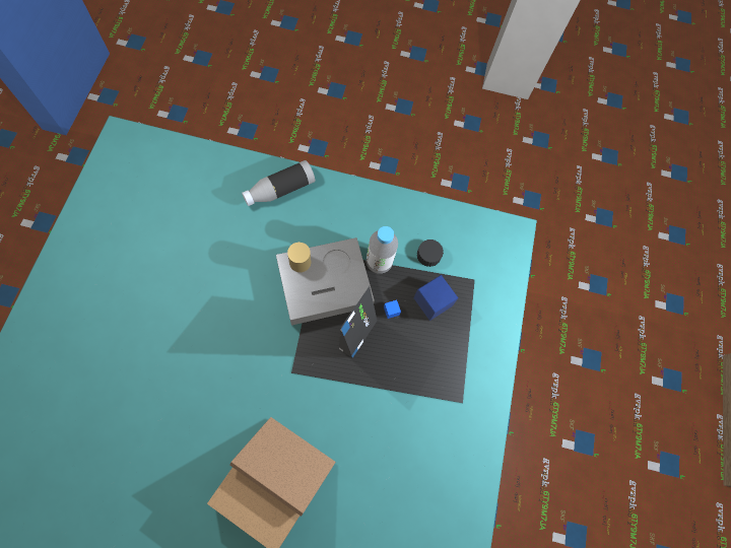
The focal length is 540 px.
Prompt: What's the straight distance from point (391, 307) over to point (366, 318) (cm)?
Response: 8

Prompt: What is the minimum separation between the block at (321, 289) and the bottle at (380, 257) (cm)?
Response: 1

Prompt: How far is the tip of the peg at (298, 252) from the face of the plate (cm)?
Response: 5

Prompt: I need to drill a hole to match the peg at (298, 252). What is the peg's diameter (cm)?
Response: 4

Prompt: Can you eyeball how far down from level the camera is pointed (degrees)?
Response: 69

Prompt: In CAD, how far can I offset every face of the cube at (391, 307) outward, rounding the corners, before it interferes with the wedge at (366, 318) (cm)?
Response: 2

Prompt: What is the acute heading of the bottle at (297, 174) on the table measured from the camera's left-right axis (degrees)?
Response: 29

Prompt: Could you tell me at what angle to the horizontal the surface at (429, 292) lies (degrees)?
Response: 1

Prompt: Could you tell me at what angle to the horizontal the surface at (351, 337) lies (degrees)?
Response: 79

